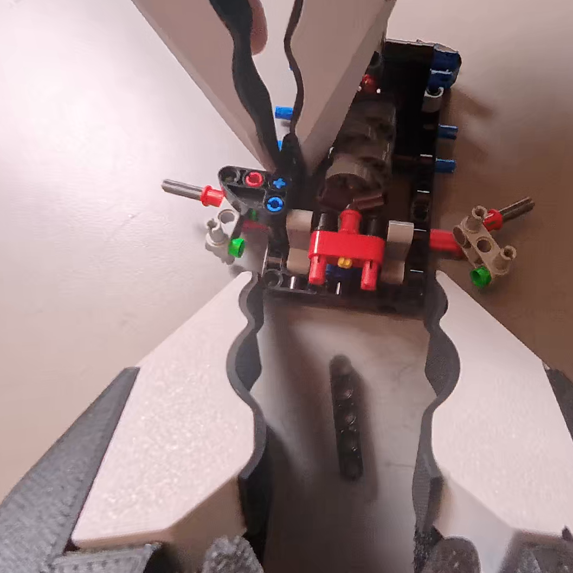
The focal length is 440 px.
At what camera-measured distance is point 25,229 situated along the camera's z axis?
18.0 centimetres

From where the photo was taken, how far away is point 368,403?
143mm

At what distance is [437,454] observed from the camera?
2.72 inches

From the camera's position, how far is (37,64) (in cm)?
20.7

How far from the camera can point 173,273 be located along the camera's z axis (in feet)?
0.548

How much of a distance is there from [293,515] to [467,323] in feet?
0.271

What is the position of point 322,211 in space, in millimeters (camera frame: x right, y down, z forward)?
(13, -25, 152)

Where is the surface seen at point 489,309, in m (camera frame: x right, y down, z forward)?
(0.074, 0.008, 0.150)

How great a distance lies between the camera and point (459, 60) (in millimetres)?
159

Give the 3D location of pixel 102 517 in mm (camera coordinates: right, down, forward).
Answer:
(-26, 34, 66)

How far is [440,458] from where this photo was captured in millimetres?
68

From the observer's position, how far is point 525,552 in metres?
0.055

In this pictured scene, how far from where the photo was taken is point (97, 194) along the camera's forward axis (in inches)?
7.18
